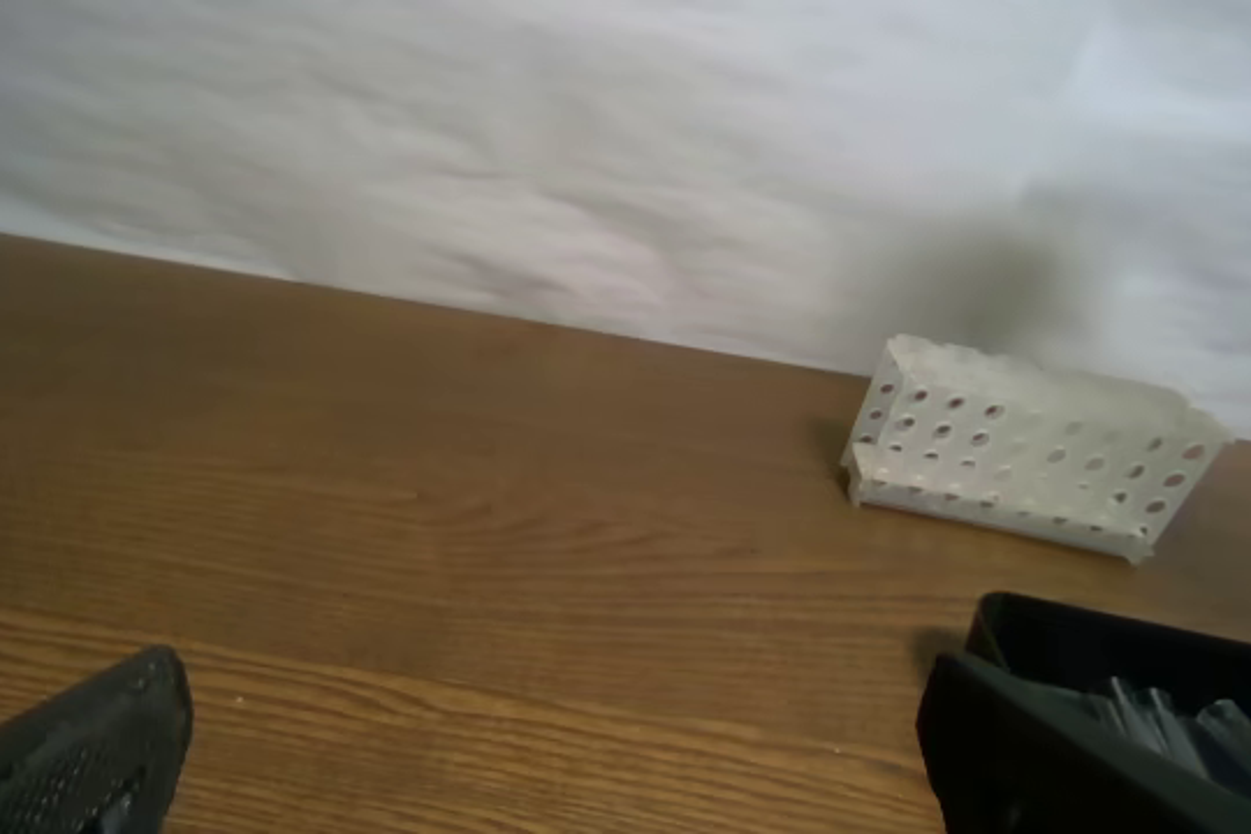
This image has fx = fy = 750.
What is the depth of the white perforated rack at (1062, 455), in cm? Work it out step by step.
Real span ~ 19.6 cm
Edges: (859, 414), (1193, 484)
Span in the image = sqrt((1193 - 859)**2 + (484 - 414)**2) = 341 px
Distance from the camera = focal length * real span / span in the image = 750 * 19.6 / 341 = 43.1 cm
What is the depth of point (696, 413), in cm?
54.0
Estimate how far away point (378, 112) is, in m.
0.546
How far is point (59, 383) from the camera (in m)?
0.456
